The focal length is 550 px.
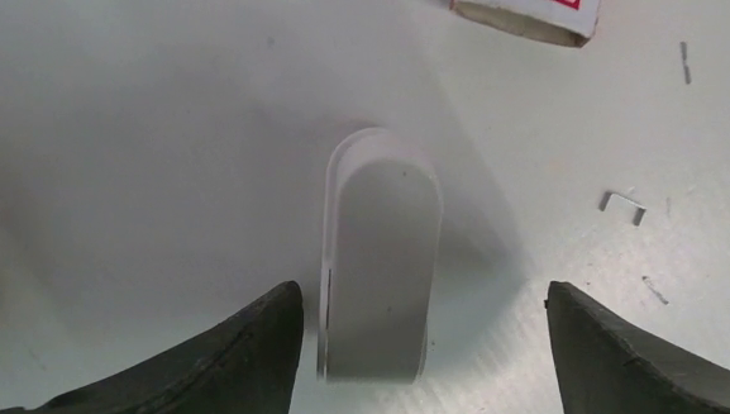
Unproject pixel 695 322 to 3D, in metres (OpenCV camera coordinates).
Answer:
(0.106, 0.037, 0.162)

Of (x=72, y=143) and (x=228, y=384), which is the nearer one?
(x=228, y=384)

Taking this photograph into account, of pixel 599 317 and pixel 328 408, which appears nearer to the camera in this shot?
pixel 599 317

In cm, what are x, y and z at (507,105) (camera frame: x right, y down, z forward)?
(4.1, -2.9, 15.3)

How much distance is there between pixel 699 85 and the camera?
0.155 metres

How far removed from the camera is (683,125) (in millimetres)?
156

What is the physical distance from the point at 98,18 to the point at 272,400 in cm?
10.4

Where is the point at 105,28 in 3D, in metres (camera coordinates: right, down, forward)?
(-0.064, -0.045, 0.147)

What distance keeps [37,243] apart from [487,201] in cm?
12.0

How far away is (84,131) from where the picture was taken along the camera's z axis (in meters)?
0.149

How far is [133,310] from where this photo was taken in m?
0.154

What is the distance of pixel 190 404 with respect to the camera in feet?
0.272

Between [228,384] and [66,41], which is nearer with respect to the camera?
[228,384]

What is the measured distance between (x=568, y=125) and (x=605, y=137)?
0.012 m

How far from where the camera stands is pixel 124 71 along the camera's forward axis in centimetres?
14.9

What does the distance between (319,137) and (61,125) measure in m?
0.064

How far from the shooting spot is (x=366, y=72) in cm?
15.1

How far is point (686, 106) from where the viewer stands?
0.511 feet

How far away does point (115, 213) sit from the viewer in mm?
151

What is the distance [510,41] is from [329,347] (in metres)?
0.097

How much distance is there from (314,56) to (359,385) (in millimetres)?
93
